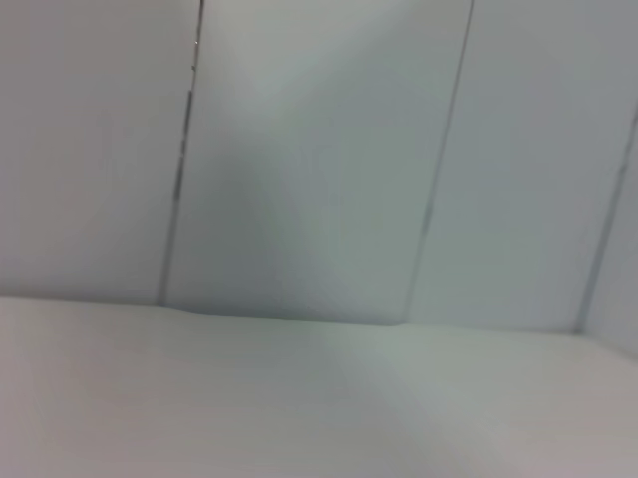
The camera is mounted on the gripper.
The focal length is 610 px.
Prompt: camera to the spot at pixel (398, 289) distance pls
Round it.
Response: Measured from the camera, the spot at pixel (398, 289) is 38 in away.

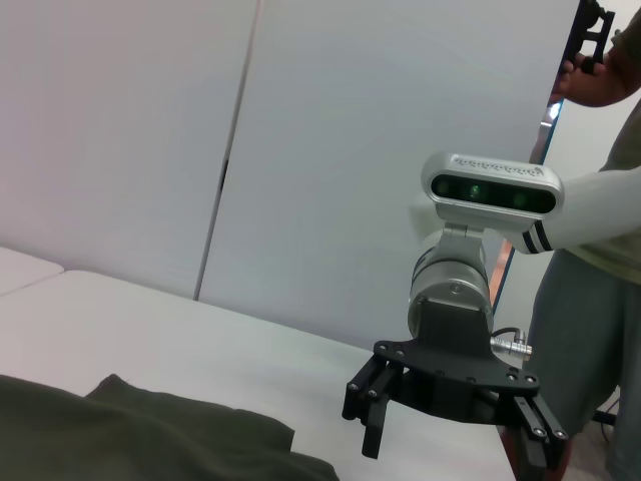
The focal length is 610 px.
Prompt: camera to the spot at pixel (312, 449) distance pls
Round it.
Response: Measured from the camera, the spot at pixel (312, 449) is 21 in away.

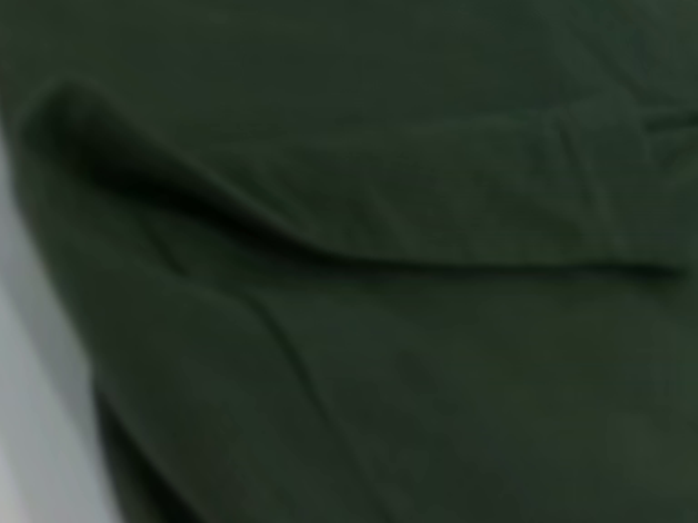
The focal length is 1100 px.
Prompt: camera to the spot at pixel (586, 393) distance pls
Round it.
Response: Measured from the camera, the spot at pixel (586, 393) is 12 in away.

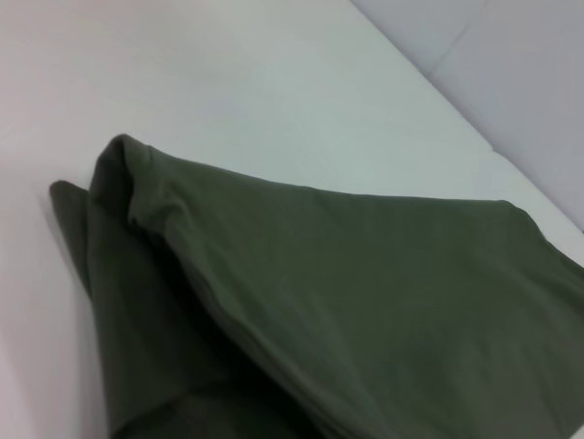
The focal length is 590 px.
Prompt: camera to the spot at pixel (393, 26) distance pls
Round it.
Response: Measured from the camera, the spot at pixel (393, 26) is 43 in away.

